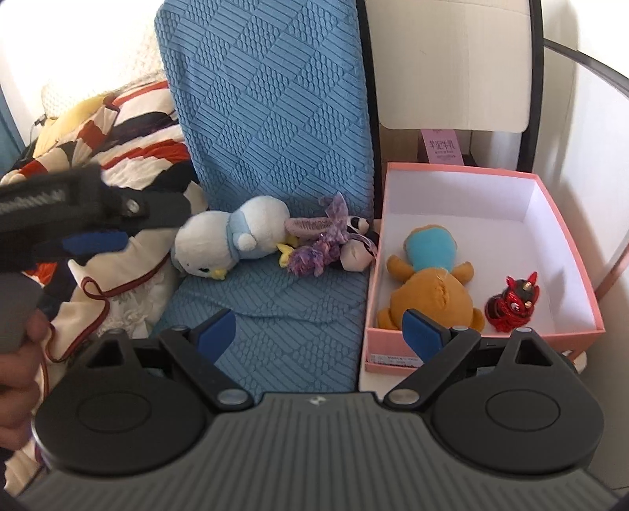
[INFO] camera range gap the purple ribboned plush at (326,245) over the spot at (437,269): 3.6in
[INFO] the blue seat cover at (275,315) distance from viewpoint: 17.5in
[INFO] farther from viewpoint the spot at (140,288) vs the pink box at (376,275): the spot at (140,288)
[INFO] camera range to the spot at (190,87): 17.0in
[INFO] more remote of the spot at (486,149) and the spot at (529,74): the spot at (486,149)
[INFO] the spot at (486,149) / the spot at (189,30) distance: 44.2in
